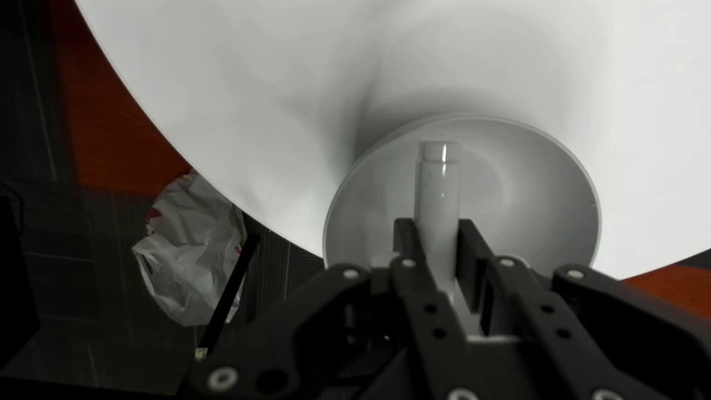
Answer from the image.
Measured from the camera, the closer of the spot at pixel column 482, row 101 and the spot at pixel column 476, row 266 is the spot at pixel column 476, row 266.
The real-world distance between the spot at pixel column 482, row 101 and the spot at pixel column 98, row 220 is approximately 49.2 inches.
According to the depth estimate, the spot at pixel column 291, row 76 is 10.7 inches from the camera.
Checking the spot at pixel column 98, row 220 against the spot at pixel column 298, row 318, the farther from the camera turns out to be the spot at pixel column 98, row 220.
